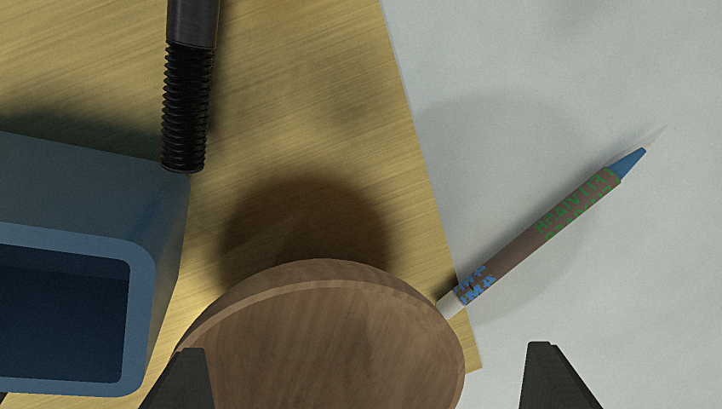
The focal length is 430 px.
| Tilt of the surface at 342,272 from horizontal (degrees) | 81 |
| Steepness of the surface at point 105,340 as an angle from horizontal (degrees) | 90 |
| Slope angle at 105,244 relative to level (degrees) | 0 |
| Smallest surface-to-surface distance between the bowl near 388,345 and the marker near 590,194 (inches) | 0.9 |
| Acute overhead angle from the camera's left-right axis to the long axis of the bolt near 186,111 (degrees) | 76 |
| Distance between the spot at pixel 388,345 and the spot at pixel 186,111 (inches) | 6.0 |
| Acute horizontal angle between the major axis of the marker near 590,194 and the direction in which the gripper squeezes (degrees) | 42 |
